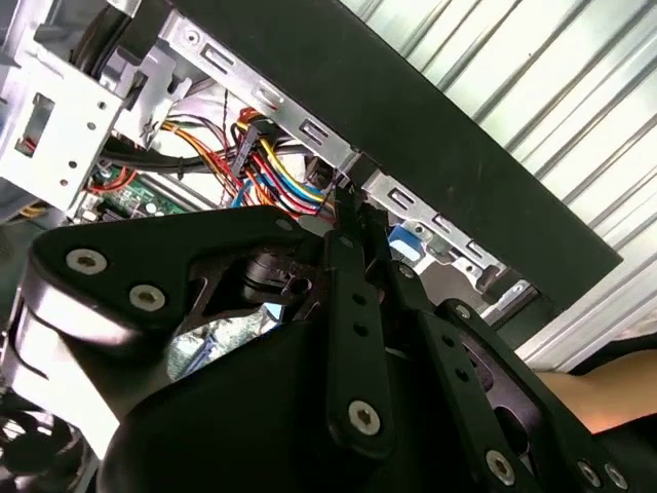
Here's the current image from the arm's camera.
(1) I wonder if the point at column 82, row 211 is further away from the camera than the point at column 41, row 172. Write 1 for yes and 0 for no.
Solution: 1
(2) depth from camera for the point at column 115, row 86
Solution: 25.3 cm
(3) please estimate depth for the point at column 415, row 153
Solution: 16.3 cm
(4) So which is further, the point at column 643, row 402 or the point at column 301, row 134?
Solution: the point at column 643, row 402
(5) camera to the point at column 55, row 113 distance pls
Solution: 16.2 cm
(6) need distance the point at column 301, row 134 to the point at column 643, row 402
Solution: 51.7 cm
